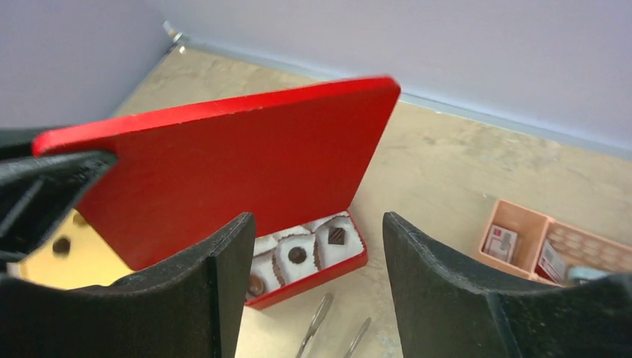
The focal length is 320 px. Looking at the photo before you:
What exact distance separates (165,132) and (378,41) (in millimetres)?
499

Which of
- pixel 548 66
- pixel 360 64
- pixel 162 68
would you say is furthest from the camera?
pixel 162 68

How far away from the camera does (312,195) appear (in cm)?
35.3

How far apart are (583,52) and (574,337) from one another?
0.558 m

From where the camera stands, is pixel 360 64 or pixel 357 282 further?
pixel 360 64

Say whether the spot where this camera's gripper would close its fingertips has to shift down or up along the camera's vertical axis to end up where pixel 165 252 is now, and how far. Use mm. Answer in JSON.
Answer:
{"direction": "down", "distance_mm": 50}

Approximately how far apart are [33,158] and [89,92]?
73.9 centimetres

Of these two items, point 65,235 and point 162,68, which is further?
point 162,68

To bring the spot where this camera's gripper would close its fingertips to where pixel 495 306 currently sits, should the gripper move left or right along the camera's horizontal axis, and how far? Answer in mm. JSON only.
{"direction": "right", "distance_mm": 30}

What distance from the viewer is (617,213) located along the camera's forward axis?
48.2cm

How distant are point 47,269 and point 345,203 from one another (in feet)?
1.928

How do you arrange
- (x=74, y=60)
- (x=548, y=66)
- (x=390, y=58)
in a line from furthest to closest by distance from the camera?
(x=74, y=60) > (x=390, y=58) > (x=548, y=66)

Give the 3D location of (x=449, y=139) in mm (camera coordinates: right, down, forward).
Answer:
(233, -83, 590)

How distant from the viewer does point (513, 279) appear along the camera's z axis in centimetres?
7.2

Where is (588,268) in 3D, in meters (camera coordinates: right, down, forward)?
(0.375, 0.118, 0.450)

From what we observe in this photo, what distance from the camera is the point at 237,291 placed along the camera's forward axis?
0.117 meters

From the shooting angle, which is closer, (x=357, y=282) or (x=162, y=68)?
(x=357, y=282)

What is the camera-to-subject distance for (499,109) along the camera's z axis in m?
0.590

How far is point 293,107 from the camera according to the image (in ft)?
0.737

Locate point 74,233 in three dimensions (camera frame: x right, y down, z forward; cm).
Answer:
(-48.3, 9.5, 62.6)

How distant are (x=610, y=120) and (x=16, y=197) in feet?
2.359

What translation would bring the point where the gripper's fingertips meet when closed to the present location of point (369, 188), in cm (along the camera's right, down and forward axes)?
(8.5, -0.8, 42.0)

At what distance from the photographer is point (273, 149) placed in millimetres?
255

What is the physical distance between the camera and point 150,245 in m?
0.288

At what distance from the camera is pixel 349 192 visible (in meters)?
0.390

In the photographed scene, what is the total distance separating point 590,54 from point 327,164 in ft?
1.379

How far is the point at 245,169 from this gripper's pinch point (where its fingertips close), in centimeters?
12.9
